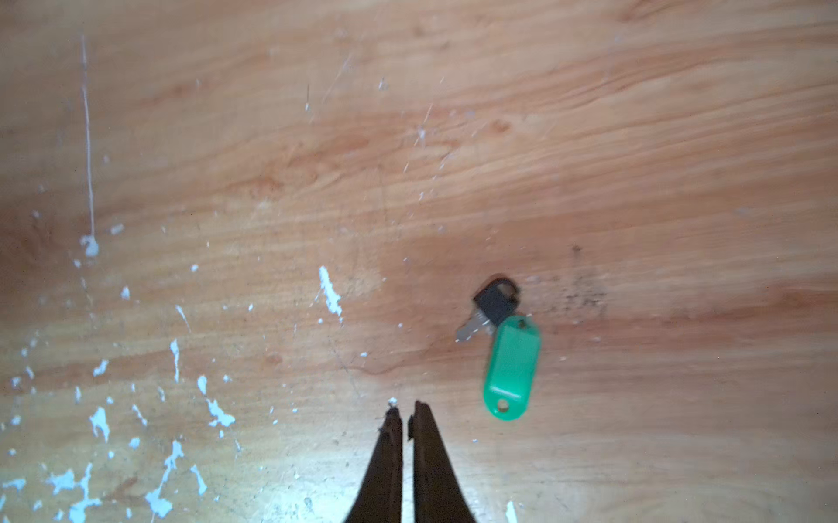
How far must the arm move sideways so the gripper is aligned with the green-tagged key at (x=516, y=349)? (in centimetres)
right by 5.1 centimetres

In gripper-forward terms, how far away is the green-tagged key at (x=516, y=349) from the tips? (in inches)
about 1.9 inches

